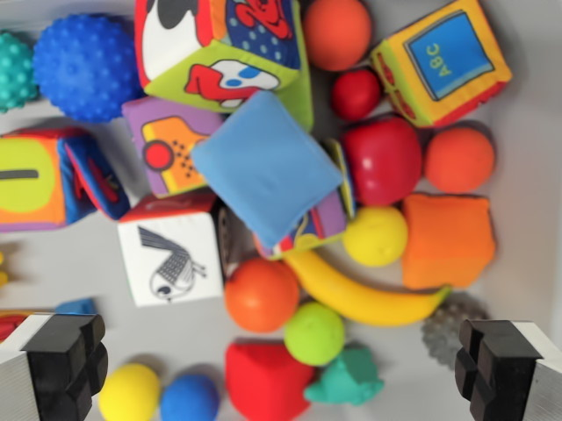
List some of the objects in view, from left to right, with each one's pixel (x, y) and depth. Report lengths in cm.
- blue spiky ball: [18, 86], 37.1 cm
- blue spiky ball: [85, 66], 33.5 cm
- yellow ball: [131, 393], 44.2 cm
- white bird print cube: [175, 249], 37.7 cm
- orange ball: [261, 296], 40.5 cm
- light blue fabric cube: [261, 162], 30.9 cm
- lime green ball: [314, 336], 42.6 cm
- orange ball: [338, 33], 35.6 cm
- yellow toy banana: [356, 302], 44.1 cm
- red toy apple: [356, 94], 37.8 cm
- yellow ball: [378, 236], 40.1 cm
- red toy apple: [385, 158], 36.8 cm
- yellow ABC fabric cube: [436, 70], 34.5 cm
- gray spiky ball: [440, 331], 43.9 cm
- orange fabric cube: [451, 241], 41.5 cm
- orange ball: [458, 160], 38.6 cm

